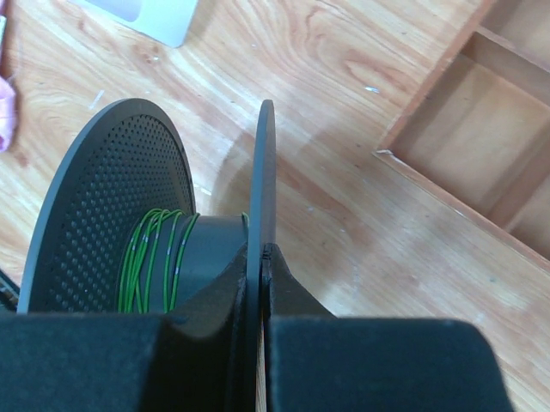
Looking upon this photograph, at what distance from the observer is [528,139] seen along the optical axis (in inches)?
9.41

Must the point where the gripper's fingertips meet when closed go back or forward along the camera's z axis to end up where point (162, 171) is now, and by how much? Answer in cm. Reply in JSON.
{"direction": "forward", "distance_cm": 5.3}

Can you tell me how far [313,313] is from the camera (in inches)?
3.08

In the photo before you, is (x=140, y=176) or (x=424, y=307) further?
(x=424, y=307)

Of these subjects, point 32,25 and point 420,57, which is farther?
point 32,25

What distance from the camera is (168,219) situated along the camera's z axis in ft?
0.599

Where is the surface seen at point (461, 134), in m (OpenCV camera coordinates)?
(0.127, -0.049, 0.249)

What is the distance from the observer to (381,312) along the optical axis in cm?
28.2

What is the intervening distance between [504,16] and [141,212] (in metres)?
0.252

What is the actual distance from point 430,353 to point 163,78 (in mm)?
319

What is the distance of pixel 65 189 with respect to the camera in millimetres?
135

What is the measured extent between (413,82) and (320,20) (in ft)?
0.269

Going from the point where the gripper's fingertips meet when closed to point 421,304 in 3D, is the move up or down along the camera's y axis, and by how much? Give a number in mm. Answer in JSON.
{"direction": "down", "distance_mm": 55}

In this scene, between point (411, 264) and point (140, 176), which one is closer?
point (140, 176)

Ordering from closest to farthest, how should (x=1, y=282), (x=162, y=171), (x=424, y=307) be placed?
(x=162, y=171) → (x=424, y=307) → (x=1, y=282)

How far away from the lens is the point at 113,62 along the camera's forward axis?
31.8cm

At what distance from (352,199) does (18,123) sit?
0.324 meters

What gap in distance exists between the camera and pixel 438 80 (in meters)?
0.248

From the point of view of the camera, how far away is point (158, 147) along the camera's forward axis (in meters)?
0.197

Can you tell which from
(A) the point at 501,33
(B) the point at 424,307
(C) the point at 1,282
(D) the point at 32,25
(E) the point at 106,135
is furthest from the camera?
(C) the point at 1,282

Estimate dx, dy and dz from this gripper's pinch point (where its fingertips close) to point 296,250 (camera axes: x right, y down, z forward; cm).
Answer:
(2.3, 1.6, 14.5)

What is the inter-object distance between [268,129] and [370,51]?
15.9cm

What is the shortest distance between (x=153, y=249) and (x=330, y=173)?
154mm

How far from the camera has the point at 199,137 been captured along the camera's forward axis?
12.01 inches

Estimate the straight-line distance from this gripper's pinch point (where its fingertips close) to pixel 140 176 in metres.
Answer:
0.077

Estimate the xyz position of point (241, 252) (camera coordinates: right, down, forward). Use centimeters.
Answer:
(-1.2, 1.7, 13.2)

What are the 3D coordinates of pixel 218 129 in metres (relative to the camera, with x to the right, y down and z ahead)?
(-0.046, -0.062, 0.300)
